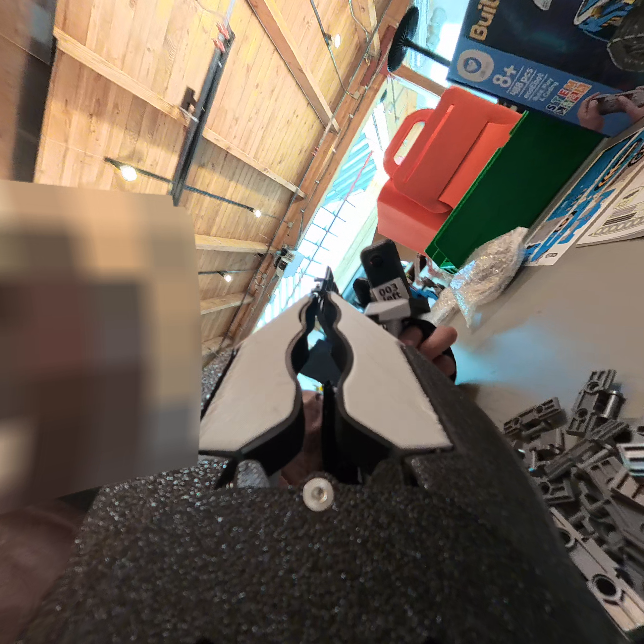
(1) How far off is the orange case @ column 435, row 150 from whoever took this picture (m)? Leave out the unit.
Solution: 0.60
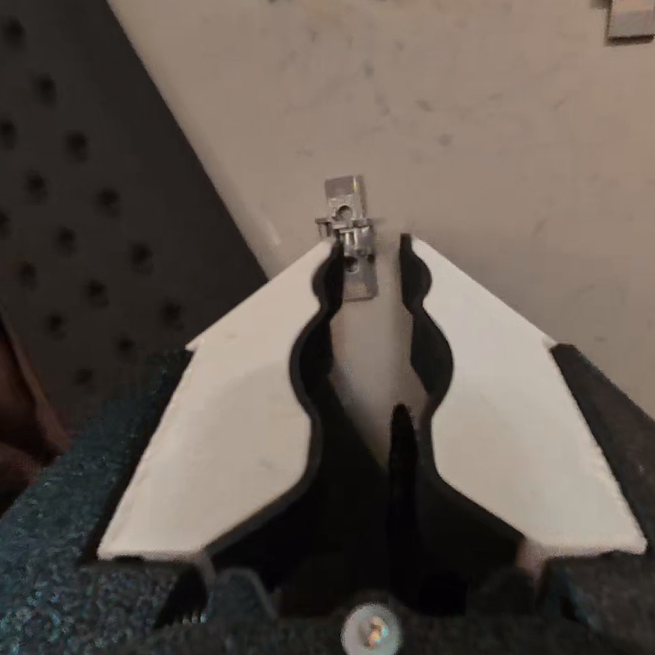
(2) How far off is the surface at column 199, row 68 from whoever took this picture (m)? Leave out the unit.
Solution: 0.18
